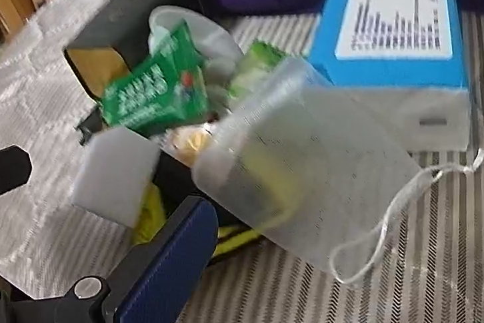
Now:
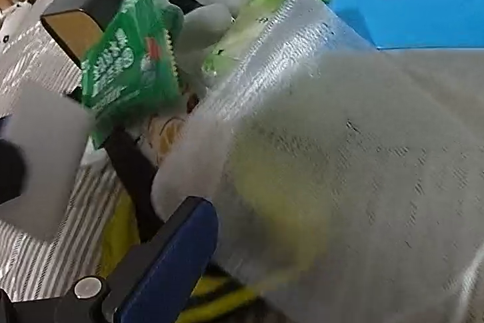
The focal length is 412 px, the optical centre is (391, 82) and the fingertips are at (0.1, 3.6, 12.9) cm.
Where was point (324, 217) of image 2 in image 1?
[302, 186]
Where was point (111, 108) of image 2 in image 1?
[144, 121]
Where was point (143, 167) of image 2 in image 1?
[169, 161]
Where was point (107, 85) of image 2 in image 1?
[137, 105]
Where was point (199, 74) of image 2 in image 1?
[221, 99]
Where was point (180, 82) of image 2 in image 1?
[207, 105]
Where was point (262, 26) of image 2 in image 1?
[263, 72]
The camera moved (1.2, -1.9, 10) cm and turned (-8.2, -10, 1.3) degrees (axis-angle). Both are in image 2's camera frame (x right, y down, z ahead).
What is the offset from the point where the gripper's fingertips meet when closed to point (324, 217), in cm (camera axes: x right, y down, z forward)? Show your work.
In image 1: (302, 186)
Lens distortion: small
Corrected for the turn = (302, 186) rotated by (8.2, 10, -1.3) degrees = (378, 125)
Disparity in y = 125 - 217 = -92 px
Pixels from centre = 125 - 82 = 43 px
Depth = (focal length × move down - pixels from centre × move ahead) / disparity = (412 × (-1.9) - 43 × 10) / (-92) = (-782.8 - 430) / (-92) = -1212.8 / (-92) = 13.2 cm
Right of the camera ≈ -2.3 cm
Down from the camera ≈ 4.6 cm
Offset = (right, down, depth) - fingertips = (-2.3, 4.6, 13.2) - (0.1, 3.6, 12.9) = (-2.4, 1.0, 0.3) cm
Between the fingers? maybe
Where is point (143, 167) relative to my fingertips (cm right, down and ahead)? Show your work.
In image 1: (169, 161)
Lens distortion: significant, but it mostly cancels in the depth
Corrected for the turn = (169, 161) rotated by (8.2, 10, -1.3) degrees = (258, 101)
Disparity in x = 258 - 143 = 115 px
Pixels from centre = 258 - 391 = -133 px
Depth = (focal length × move right - pixels from centre × move ahead) / disparity = (412 × 1.2 - (-133) × 10) / 115 = (494.4 - (-1330)) / 115 = 1824.4 / 115 = 15.9 cm
Right of the camera ≈ -11.2 cm
Down from the camera ≈ 3.8 cm
Offset = (right, down, depth) - fingertips = (-11.2, 3.8, 15.9) - (0.1, 3.6, 12.9) = (-11.3, 0.2, 3.0) cm
Between the fingers? no
